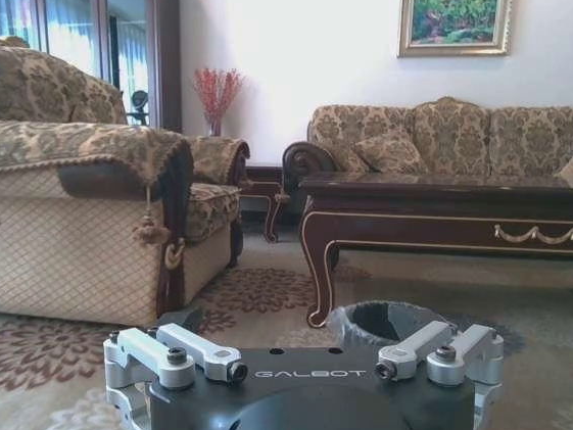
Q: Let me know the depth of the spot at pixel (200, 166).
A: The camera is 191 centimeters from the spot at pixel (200, 166).
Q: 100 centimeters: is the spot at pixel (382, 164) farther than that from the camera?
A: yes
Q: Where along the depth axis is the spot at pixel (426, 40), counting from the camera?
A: Roughly 315 centimeters from the viewpoint.
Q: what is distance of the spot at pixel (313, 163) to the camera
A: I'd say 248 centimeters.
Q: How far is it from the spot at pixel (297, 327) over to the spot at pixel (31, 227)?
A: I get 93 centimeters.
